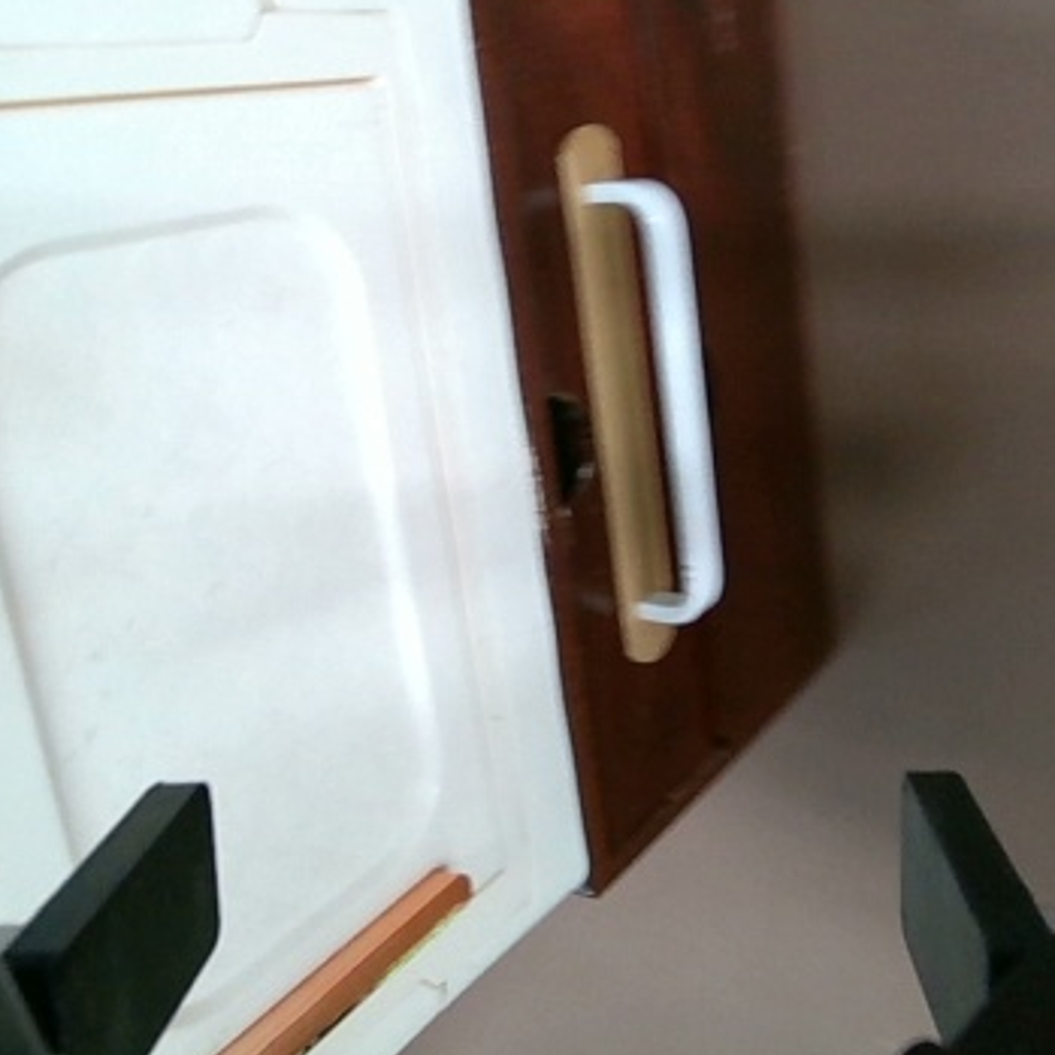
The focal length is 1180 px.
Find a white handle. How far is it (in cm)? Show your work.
Position in the image: (651, 204)
Endpoints: (632, 181), (690, 621)
Apparent size = √((690 - 632)² + (621 - 181)²) = 444 px
Physical size ≈ 16.9 cm
Distance = focal length · physical size / apparent size = 1180 · 16.9 / 444 = 44.9 cm
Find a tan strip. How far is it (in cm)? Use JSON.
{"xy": [358, 968], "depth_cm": 34.6}
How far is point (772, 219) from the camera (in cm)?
52.9
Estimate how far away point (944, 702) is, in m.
0.576
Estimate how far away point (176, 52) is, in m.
0.292
